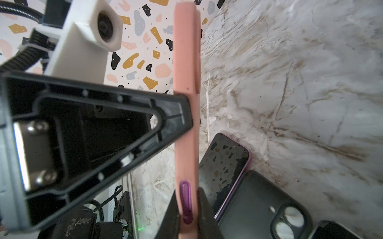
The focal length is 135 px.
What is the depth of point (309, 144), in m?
0.150
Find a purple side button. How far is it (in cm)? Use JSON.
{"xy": [185, 202], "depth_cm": 6.8}
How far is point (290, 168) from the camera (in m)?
0.152
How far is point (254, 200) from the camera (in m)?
0.160
